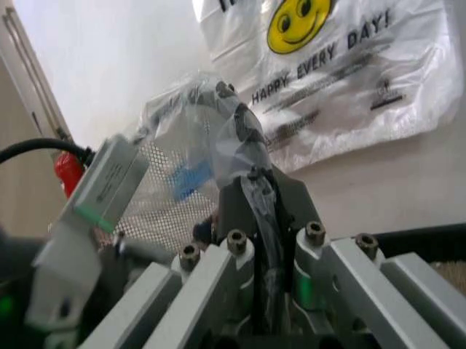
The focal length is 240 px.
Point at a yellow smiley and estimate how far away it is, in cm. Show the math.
Pixel: (298, 19)
Edge pixels: (269, 26), (321, 26)
Size in pixels = 321 − 269 = 52 px
Actual size ≈ 8.3 cm
Distance from the camera = focal length × actual size ÷ size in pixels = 240 × 8.3 ÷ 52 = 38.3 cm
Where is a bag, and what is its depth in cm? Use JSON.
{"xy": [337, 76], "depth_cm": 34.3}
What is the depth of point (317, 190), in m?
0.458
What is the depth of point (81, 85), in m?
0.694
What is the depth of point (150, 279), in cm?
7.4
